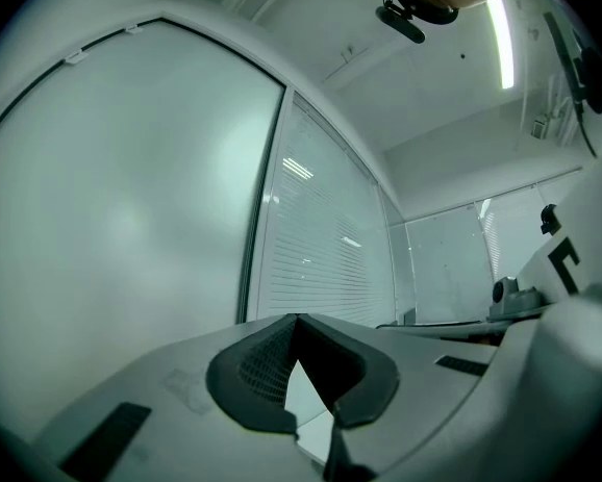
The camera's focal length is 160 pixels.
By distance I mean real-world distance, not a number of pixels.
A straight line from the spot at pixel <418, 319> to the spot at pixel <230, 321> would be 103.2 in long.
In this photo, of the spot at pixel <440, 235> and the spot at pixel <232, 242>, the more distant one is the spot at pixel <440, 235>.
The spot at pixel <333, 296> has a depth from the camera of 24.4 in.
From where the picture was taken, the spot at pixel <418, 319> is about 74.4 in away.
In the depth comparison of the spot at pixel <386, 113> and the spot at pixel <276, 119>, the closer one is the spot at pixel <276, 119>.
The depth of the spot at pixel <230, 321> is 13.1 in.
